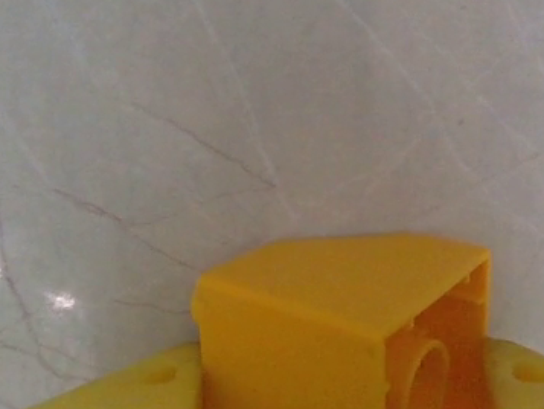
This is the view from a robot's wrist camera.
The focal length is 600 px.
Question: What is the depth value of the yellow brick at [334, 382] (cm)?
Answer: 7.0

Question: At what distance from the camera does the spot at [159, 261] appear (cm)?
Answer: 9.5

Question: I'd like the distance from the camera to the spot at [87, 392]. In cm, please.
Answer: 7.9

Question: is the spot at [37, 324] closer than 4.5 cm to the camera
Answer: No.

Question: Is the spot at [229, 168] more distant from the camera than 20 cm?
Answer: No.

